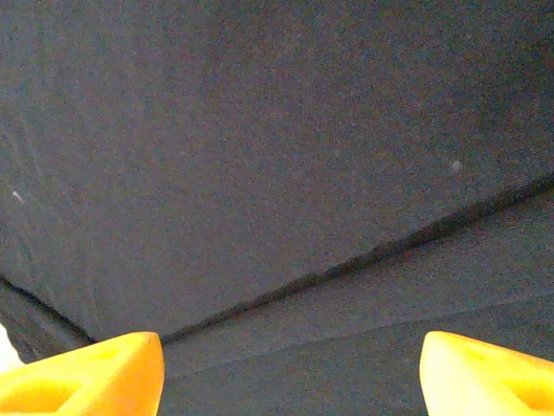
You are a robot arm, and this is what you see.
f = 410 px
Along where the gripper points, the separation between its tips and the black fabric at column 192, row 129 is 4.9 inches.
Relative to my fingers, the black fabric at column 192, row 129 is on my left.
